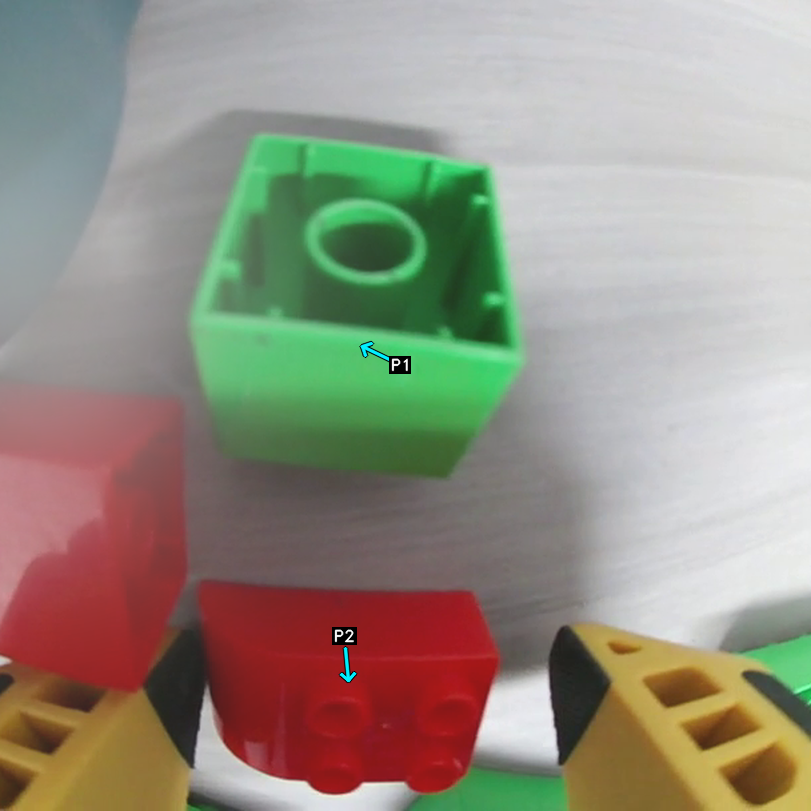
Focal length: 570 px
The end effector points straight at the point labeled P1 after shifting zero centimetres to the left and six centimetres up.
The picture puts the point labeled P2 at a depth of seven centimetres.
